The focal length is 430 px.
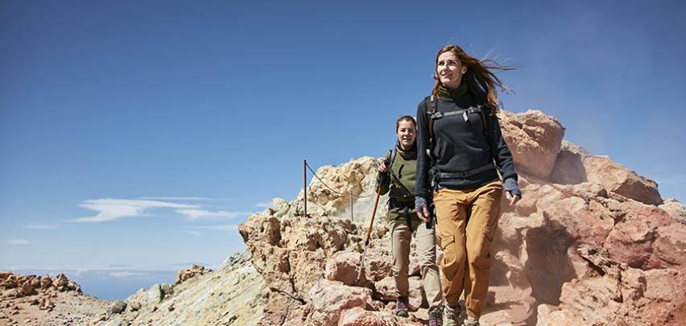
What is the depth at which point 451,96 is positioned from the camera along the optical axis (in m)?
4.08

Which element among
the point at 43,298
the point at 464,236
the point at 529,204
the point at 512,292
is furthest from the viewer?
the point at 43,298

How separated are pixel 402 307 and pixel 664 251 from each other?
8.64ft

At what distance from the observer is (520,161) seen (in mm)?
10422

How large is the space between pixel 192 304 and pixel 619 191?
12336 mm

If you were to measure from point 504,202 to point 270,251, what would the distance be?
13.0ft

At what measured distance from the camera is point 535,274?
201 inches

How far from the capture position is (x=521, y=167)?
10.5 meters

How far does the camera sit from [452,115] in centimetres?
399

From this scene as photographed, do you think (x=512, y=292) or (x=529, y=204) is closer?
(x=512, y=292)

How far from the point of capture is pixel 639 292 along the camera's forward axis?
3.92m

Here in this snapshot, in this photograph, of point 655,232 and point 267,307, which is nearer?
point 655,232

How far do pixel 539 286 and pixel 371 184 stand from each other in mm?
15182

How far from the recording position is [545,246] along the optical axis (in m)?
5.04

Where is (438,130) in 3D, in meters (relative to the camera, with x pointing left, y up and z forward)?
(-0.90, 0.31, 4.04)

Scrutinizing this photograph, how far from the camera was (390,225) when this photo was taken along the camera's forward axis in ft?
16.8

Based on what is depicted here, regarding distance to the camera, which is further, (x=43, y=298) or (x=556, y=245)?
(x=43, y=298)

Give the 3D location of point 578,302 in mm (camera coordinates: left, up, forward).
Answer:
(-2316, -1370, 4184)

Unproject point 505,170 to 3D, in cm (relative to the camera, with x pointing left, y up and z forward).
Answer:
(-148, -7, 389)

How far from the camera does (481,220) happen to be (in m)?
3.67

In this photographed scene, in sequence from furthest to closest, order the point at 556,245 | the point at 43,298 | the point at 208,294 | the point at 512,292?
the point at 43,298 > the point at 208,294 > the point at 512,292 > the point at 556,245

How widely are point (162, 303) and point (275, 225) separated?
12.8m

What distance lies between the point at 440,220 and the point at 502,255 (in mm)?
2801
